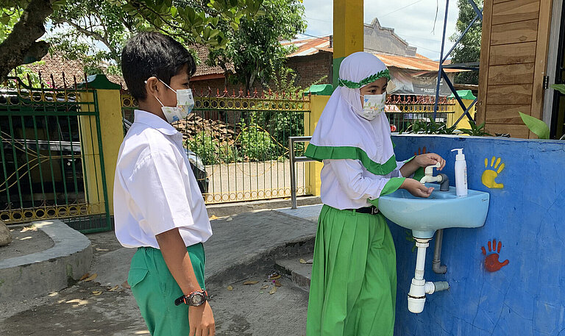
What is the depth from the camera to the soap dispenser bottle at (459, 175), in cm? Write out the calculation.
Opposite edges: (457, 148), (463, 196)
True span parallel to the image plane ≈ 20.9 cm
Apparent span = sqrt((463 - 457)^2 + (196 - 148)^2) = 48 px
Focal length ≈ 390 px
Depth = focal length * true span / apparent span = 390 * 20.9 / 48 = 169.8 cm
